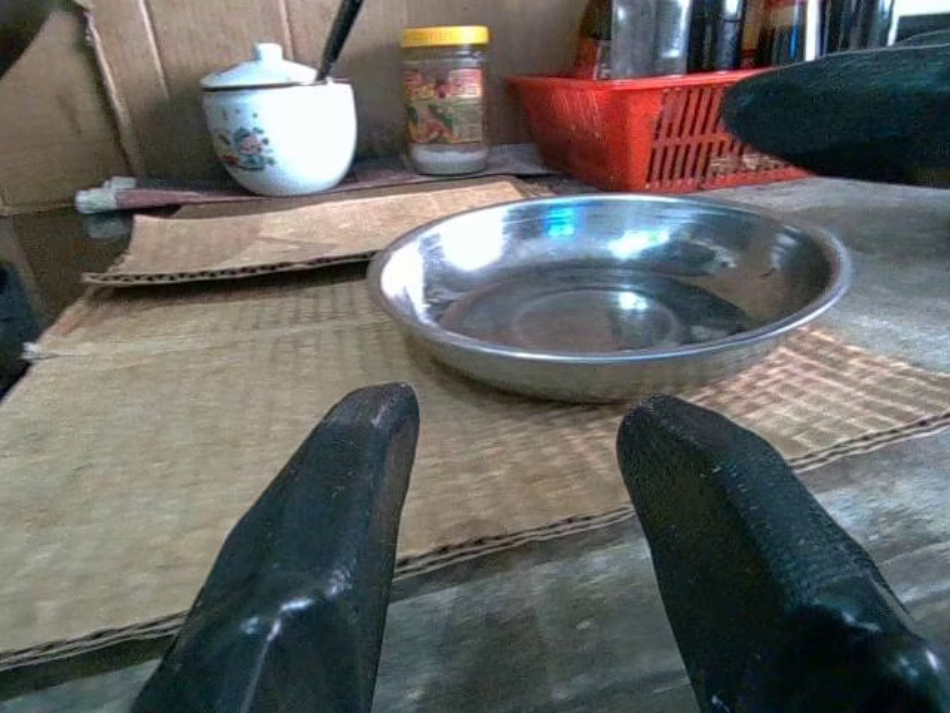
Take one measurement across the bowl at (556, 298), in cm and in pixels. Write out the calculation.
Actual size ≈ 13.3 cm
Opposite edges: (374, 298), (839, 298)
Apparent size = 839 - 374 = 465 px
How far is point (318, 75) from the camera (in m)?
0.449
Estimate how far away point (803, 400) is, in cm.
17.8
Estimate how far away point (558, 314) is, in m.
0.241
